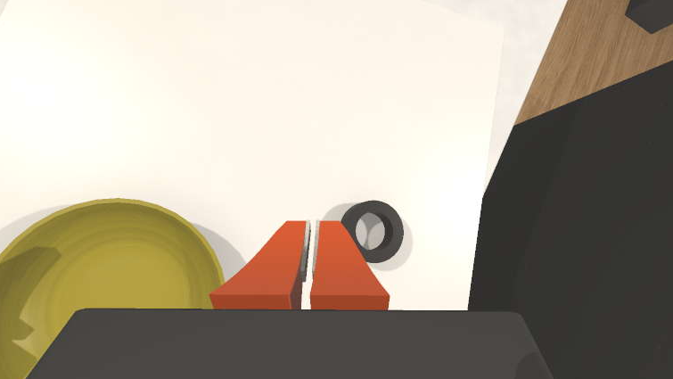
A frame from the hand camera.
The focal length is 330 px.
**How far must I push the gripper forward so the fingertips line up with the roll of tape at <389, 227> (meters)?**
~0.111 m

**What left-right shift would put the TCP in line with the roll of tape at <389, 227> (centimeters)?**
right by 5.4 cm

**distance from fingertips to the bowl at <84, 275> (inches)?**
~8.1 in

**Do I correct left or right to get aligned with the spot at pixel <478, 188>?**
right

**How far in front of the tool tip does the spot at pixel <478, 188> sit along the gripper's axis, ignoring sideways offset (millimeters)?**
~161 mm

